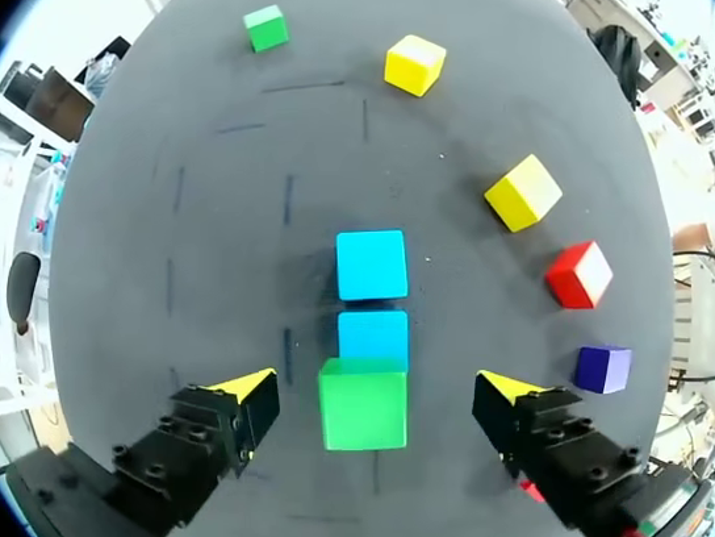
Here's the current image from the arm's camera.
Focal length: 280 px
The distance between the camera and point column 468, row 331 comes out to 5.7 inches.
The estimated depth of the green cube at column 363, row 406 from the camera is 3.4 inches.
From where the picture was taken, point column 387, row 211 is about 6.1 inches away.
Point column 260, row 98 lies at roughly 6.6 inches from the camera.
In camera coordinates, point column 571, row 148 has a depth of 6.3 inches.
The range from the camera to point column 581, row 237 is 6.0 inches.
